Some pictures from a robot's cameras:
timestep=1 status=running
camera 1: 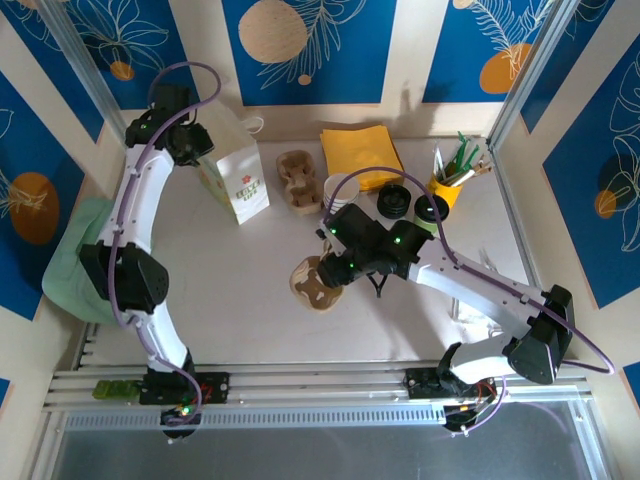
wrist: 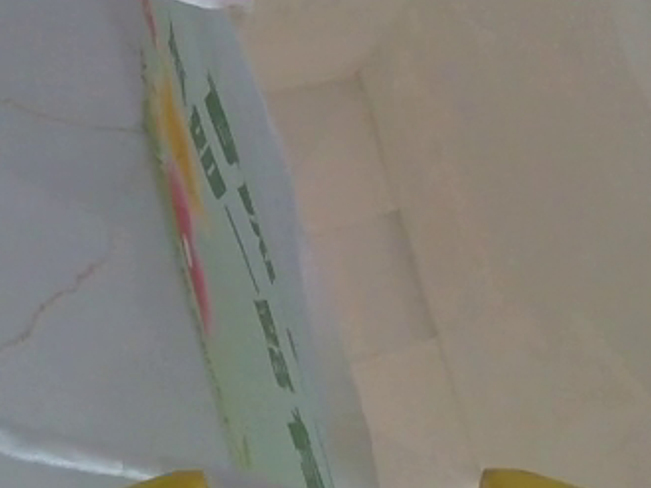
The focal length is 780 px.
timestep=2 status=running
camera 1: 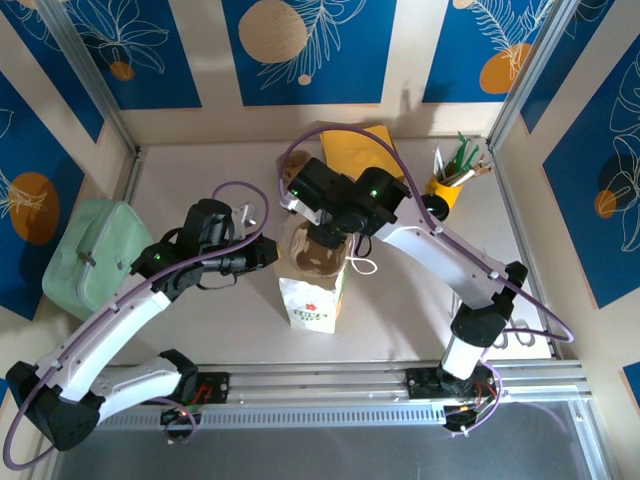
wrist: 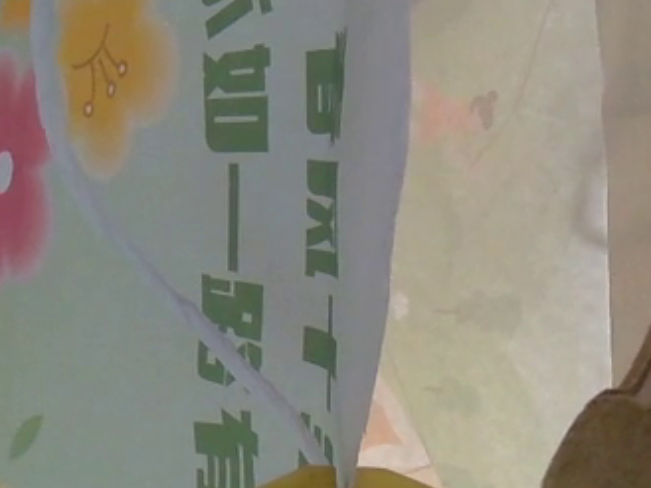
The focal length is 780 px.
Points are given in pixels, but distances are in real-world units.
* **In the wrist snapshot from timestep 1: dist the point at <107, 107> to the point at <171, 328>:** 4.2 inches
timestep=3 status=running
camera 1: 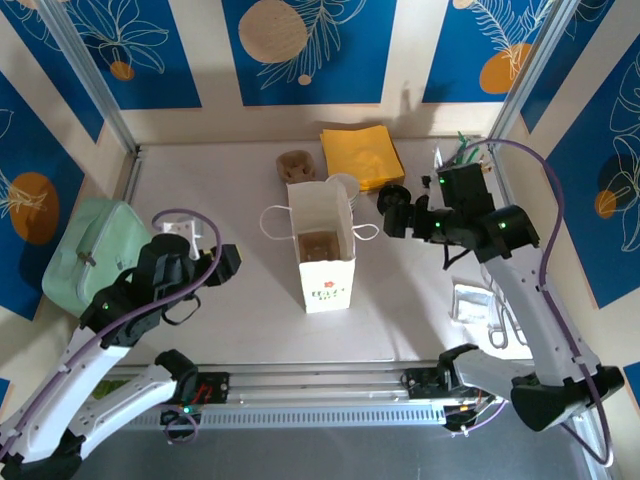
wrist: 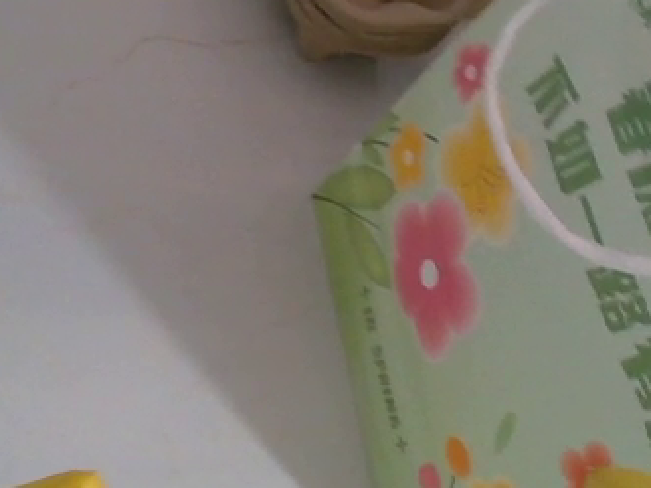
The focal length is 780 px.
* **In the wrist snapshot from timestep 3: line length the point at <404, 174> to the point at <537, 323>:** 3.9 inches
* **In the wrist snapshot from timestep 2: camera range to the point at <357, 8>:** 3.8 inches
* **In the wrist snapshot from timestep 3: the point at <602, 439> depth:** 9.9 inches
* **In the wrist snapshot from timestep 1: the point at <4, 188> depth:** 13.5 inches
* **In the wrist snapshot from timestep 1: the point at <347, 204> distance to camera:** 14.9 inches
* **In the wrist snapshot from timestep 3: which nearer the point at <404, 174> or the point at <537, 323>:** the point at <537, 323>
